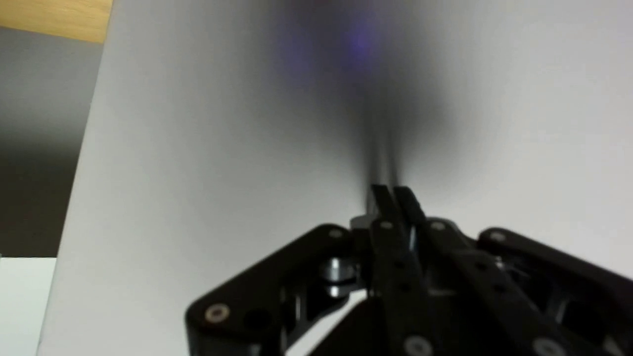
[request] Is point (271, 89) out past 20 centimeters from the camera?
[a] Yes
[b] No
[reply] [b] No
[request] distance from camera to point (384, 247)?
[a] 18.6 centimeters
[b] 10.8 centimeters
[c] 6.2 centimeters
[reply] [b] 10.8 centimeters
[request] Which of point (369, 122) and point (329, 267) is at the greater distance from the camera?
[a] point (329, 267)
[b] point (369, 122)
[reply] [b] point (369, 122)
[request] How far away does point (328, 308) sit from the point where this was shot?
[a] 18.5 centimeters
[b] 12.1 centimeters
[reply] [b] 12.1 centimeters
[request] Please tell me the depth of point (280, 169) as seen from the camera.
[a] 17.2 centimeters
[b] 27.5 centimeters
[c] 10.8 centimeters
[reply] [a] 17.2 centimeters
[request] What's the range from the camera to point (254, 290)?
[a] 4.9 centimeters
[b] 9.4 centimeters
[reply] [b] 9.4 centimeters
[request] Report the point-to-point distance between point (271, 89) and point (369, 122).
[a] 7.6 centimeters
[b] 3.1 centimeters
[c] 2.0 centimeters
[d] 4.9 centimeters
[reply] [d] 4.9 centimeters
